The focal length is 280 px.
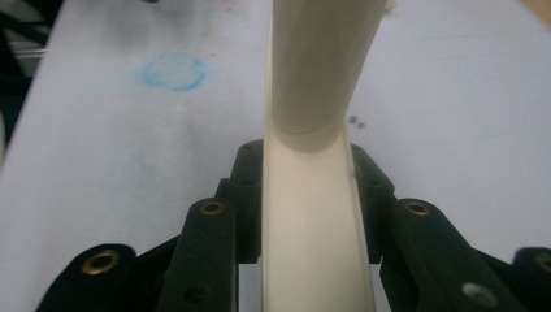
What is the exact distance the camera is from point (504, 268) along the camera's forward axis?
62 millimetres

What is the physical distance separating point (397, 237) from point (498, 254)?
153mm

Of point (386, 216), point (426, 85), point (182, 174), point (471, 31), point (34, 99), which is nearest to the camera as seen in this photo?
point (386, 216)

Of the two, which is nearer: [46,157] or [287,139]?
[287,139]

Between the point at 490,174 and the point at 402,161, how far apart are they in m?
0.064

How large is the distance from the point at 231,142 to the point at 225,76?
0.066m

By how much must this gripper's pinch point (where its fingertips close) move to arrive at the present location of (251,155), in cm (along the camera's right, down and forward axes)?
(-1.7, -0.7, -1.6)

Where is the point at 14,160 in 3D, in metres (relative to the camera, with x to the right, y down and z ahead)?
(-0.166, 0.003, 0.179)

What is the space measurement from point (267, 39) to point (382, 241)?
0.228 meters

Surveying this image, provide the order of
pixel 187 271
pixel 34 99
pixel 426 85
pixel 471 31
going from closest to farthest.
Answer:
pixel 187 271
pixel 34 99
pixel 426 85
pixel 471 31

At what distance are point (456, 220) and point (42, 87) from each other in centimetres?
30.9

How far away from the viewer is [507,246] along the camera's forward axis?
0.567ft

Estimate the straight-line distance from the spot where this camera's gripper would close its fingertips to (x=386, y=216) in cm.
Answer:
4.3

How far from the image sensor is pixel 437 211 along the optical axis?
7.0 cm

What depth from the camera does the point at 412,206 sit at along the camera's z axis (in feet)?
0.239

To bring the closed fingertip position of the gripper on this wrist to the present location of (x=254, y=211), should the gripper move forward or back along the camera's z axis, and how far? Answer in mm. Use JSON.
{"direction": "back", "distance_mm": 33}

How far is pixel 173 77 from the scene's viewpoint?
0.743 ft

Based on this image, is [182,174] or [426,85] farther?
[426,85]

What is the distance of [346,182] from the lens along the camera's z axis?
3.30 inches

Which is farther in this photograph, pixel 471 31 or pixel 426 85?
pixel 471 31

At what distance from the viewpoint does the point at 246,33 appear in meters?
0.263

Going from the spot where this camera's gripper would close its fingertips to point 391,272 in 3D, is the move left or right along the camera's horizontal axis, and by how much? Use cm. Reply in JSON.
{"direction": "right", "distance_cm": 2.1}

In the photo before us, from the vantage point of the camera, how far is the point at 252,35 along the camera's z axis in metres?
0.261

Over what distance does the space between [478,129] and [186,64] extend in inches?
9.52

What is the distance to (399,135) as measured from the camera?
212 millimetres

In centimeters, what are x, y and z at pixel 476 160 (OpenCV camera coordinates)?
(14.8, 0.4, 20.6)

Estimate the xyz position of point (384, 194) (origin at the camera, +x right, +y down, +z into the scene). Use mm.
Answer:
(31, 11, 79)
